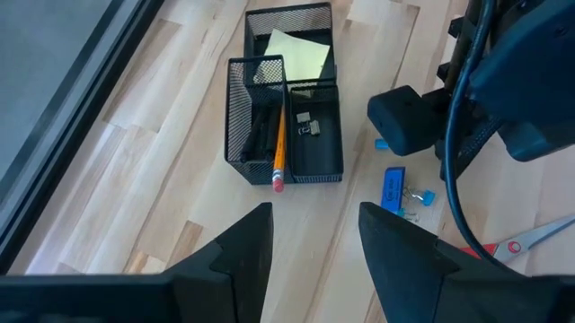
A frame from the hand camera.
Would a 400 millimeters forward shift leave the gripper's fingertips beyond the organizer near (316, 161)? Yes.
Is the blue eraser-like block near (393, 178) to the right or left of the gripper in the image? Right.
